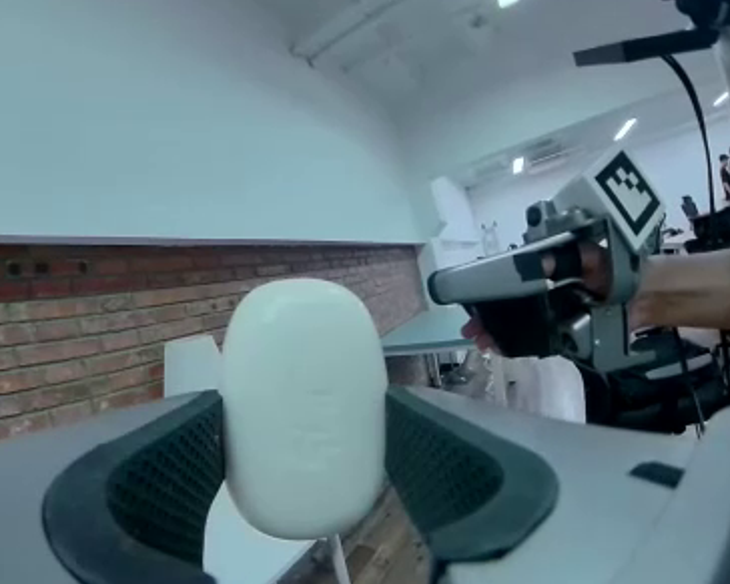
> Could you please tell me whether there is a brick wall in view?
Yes, part of a brick wall can be seen in the background.
> From the camera, how far is the spot at pixel (x=540, y=117)? Use cm.
254.9 cm
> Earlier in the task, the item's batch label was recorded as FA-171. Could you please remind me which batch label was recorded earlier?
The batch label recorded earlier was FA-171.
> Say whether the soap at (x=303, y=406) is located less than 15 cm from the camera that shot this. Reply YES or NO.
YES
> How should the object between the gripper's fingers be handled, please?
Hold it gently but securely by its sides.
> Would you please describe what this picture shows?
A gripper with dark, textured fingers holds a smooth, white, rounded object in a room, while a person's hand holds another device with a black-and-white marker on the right.
